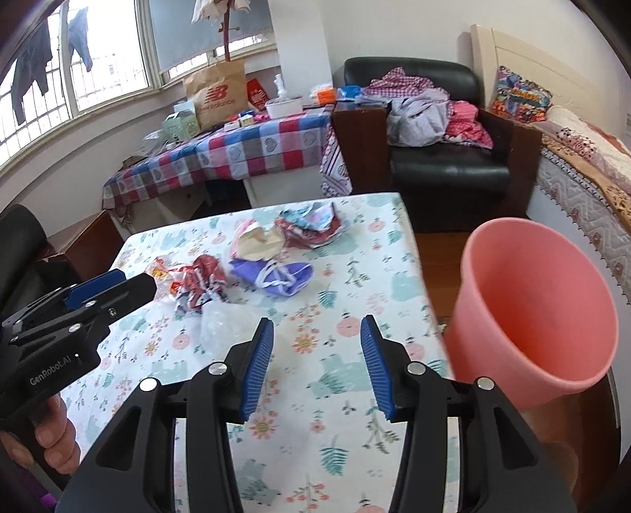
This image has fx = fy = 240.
Q: From the camera's point of view, which is nearer: the point at (333,429) or the point at (149,353)? Answer in a sentence.
A: The point at (333,429) is closest.
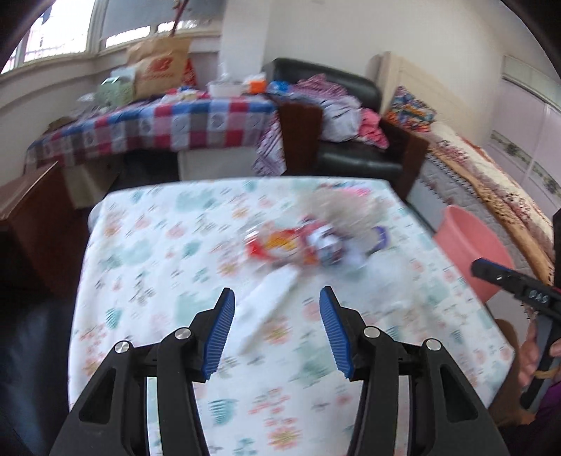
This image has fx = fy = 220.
Q: From the camera's point of view, which is nearer: the point at (332,239) or the point at (296,385)? Answer in a sentence.
A: The point at (296,385) is closest.
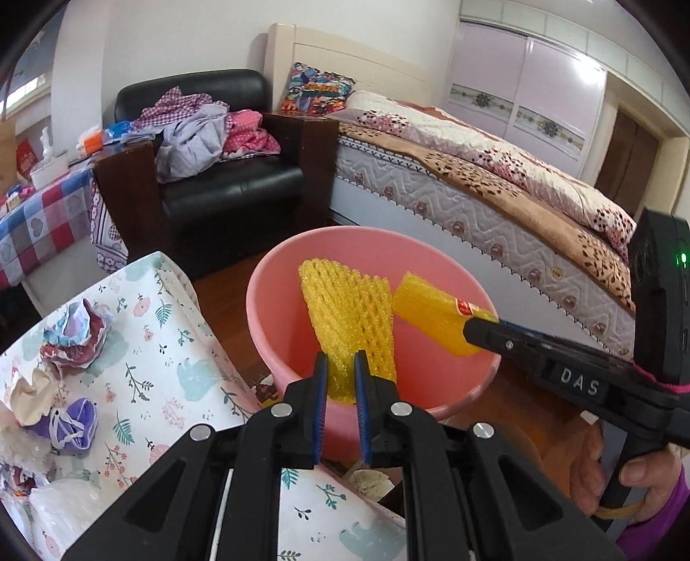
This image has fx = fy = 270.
Q: From the camera's point of view, which is nearer: the point at (391,389) or the point at (176,379)? Answer in a sentence.
A: The point at (391,389) is closest.
